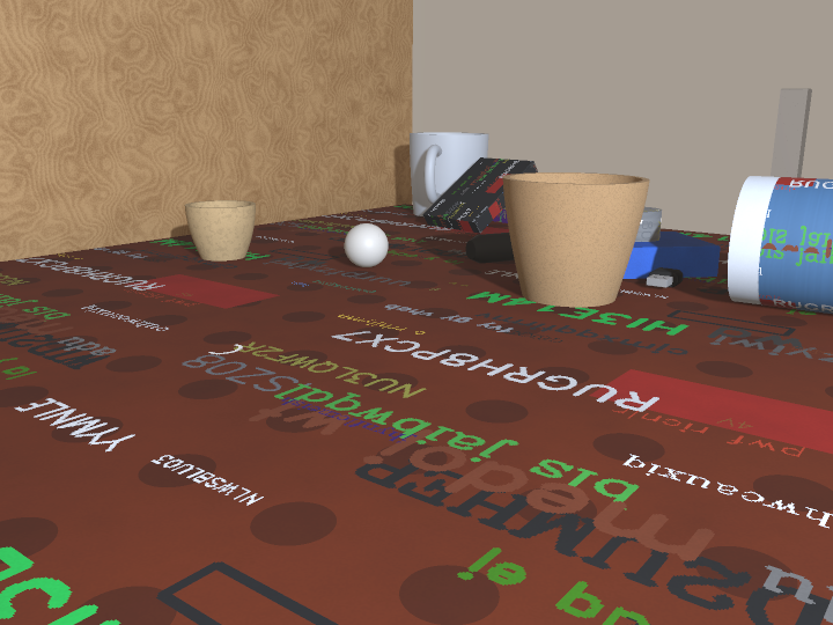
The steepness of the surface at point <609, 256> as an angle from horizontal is 77 degrees.
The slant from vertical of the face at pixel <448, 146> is 0 degrees.
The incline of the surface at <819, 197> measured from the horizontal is 38 degrees.
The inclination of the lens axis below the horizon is 15 degrees.
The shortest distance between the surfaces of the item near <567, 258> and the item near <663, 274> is 2.4 cm.
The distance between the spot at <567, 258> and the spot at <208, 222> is 25.1 cm.
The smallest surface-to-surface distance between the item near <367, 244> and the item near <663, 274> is 16.5 cm.
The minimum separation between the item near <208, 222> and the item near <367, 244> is 7.2 cm.
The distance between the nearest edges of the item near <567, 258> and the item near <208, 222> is 19.0 cm.
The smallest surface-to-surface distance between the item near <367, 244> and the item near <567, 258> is 9.7 cm.
